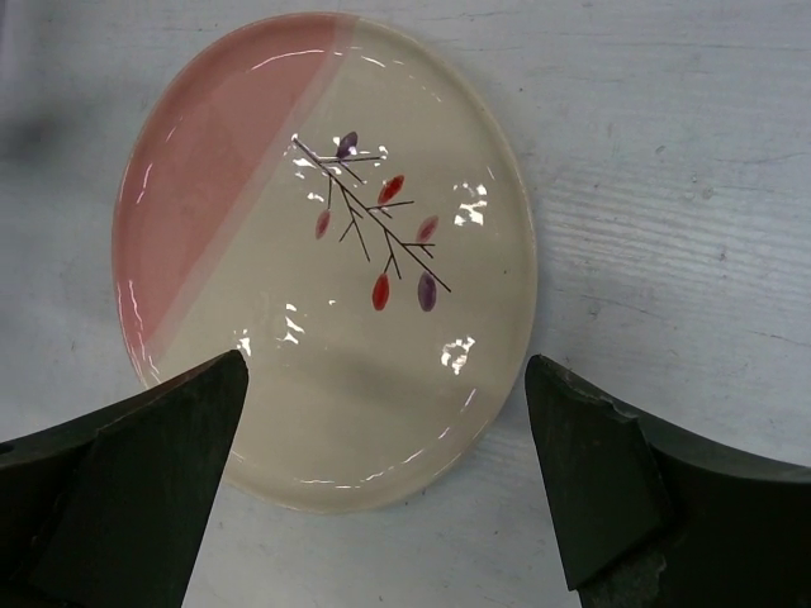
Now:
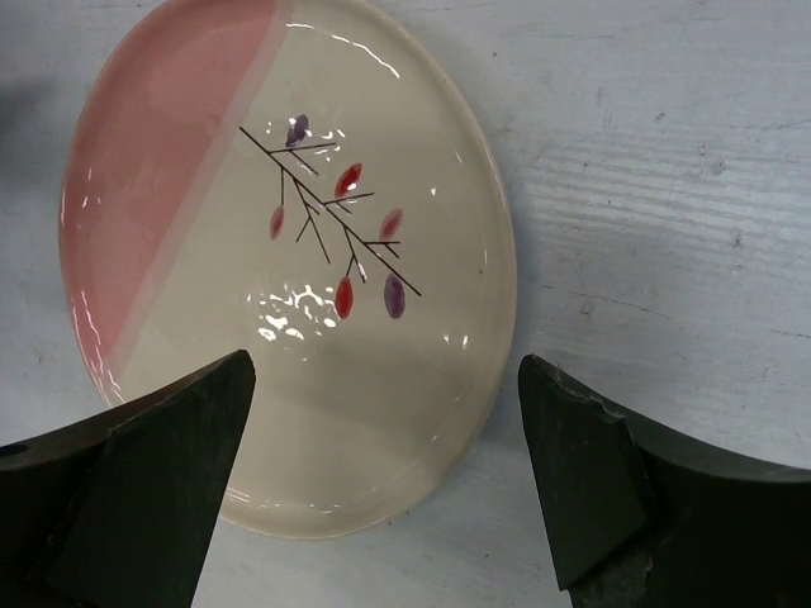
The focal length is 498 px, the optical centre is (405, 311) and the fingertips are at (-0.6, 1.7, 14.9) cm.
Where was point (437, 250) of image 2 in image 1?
[468, 252]
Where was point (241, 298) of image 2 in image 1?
[282, 291]
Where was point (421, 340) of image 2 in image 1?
[448, 331]
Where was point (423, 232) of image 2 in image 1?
[456, 236]
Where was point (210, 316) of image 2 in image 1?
[251, 306]
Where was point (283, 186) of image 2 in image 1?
[330, 192]
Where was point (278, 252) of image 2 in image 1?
[321, 250]
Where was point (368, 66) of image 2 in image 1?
[414, 93]
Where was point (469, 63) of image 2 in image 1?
[499, 96]
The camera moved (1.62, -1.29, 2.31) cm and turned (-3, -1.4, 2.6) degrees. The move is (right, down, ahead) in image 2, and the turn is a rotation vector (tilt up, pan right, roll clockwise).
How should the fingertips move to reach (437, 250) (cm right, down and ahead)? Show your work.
Same point in image 1: (468, 252)
Lens distortion: small
Corrected for the turn = (468, 252) rotated by (3, 1.4, -2.6) degrees = (478, 222)
Shift in x = 478 - 437 = 41 px
Pixels from centre = 478 - 405 = 73 px
Depth = (focal length * move right - pixels from centre * move ahead) / shift = (498 * 1.62 - 73 * 2.31) / 41 = (806.76 - 168.63) / 41 = 638.13 / 41 = 15.6 cm
Right of the camera = (x - centre x) * depth / focal length = (437 - 405) * 15.6 / 498 = 1.0 cm
Down from the camera = (y - centre y) * depth / focal length = (250 - 311) * 15.6 / 498 = -1.9 cm
Offset = (right, down, depth) - fingertips = (1.0, -1.9, 15.6) - (-0.6, 1.7, 14.9) = (1.6, -3.6, 0.7) cm
If I closed now, would that point be between the fingertips? no
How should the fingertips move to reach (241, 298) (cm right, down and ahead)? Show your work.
Same point in image 1: (282, 291)
Lens distortion: small
Corrected for the turn = (282, 291) rotated by (3, 1.4, -2.6) degrees = (293, 270)
Shift in x = 293 - 241 = 52 px
Pixels from centre = 293 - 405 = -112 px
Depth = (focal length * move right - pixels from centre * move ahead) / shift = (498 * 1.62 - (-112) * 2.31) / 52 = (806.76 - (-258.72)) / 52 = 1065.48 / 52 = 20.5 cm
Right of the camera = (x - centre x) * depth / focal length = (241 - 405) * 20.5 / 498 = -6.8 cm
Down from the camera = (y - centre y) * depth / focal length = (298 - 311) * 20.5 / 498 = -0.5 cm
Offset = (right, down, depth) - fingertips = (-6.8, -0.5, 20.5) - (-0.6, 1.7, 14.9) = (-6.2, -2.2, 5.6) cm
If I closed now, would that point be between the fingertips? no
